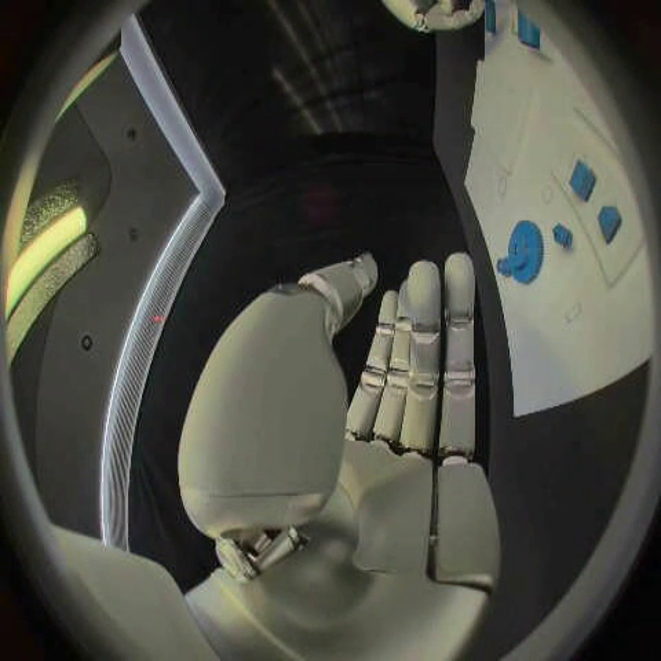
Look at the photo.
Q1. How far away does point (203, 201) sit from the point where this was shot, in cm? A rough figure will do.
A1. Point (203, 201) is at a depth of 130 centimetres.

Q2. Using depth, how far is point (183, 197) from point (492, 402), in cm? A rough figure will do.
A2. Point (183, 197) and point (492, 402) sit about 209 centimetres from each other.

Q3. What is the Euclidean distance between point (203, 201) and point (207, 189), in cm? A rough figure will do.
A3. Point (203, 201) and point (207, 189) are 14 centimetres apart.

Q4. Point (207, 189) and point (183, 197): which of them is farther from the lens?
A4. Of point (207, 189) and point (183, 197), the one with the larger depth is point (207, 189).

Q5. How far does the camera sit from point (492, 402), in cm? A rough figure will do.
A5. Point (492, 402) is at a depth of 24 centimetres.

